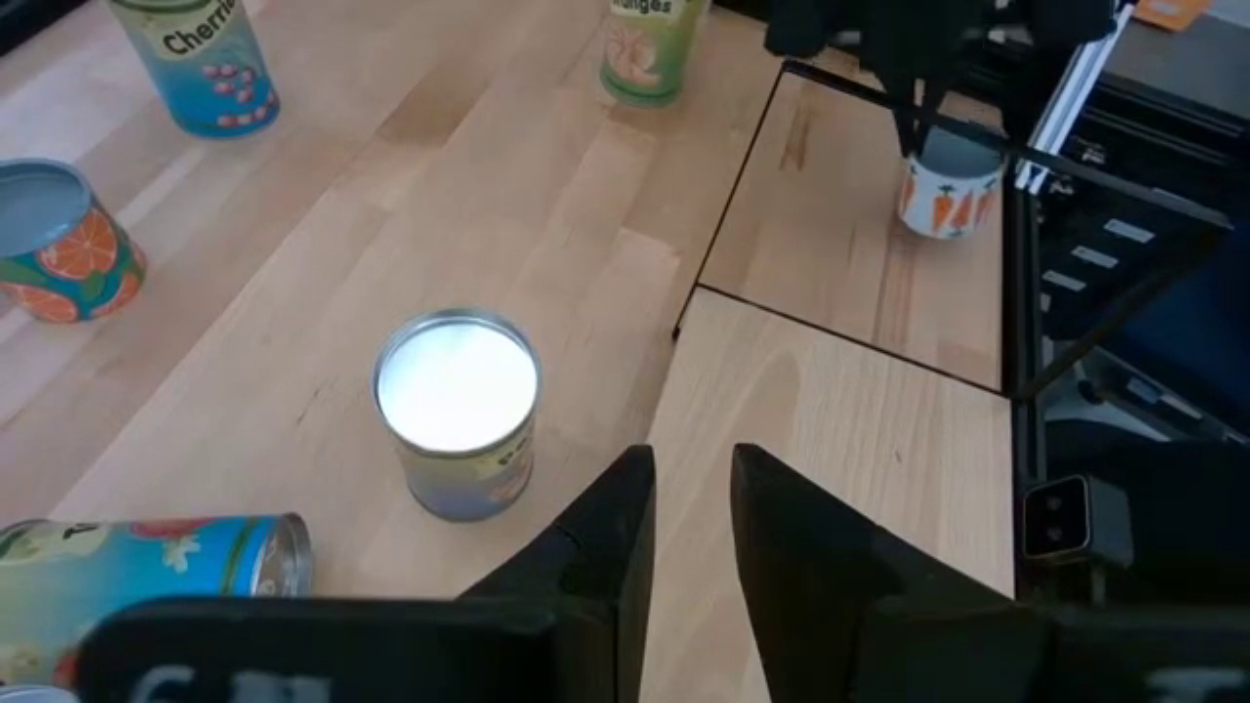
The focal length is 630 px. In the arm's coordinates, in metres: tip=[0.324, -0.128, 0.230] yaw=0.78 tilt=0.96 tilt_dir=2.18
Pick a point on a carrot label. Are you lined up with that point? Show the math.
Carrot label: pixel (954, 190)
Where the gripper would land if it went straight down: (539, 663)
Error right in the image ≈ 0.252 m
Error up in the image ≈ 0.292 m
Image right, in the arm's axes = (cos(yaw), sin(yaw)) = (cos(0.78), sin(0.78)) = (0.711, 0.703)
Image up, in the arm's axes = (-sin(yaw), cos(yaw)) = (-0.703, 0.711)
Move = error right * image right + error up * image up = 0.252 * (0.711, 0.703) + 0.292 * (-0.703, 0.711) = (-0.026, 0.385) m
Goal = tip + move = (0.324, -0.128) + (-0.026, 0.385) = (0.298, 0.257) m
Distance to move = sqrt((-0.026)^2 + 0.385^2) = 0.386 m
Lined up (within 0.02 m)? 0.386 >= 0.02, so no
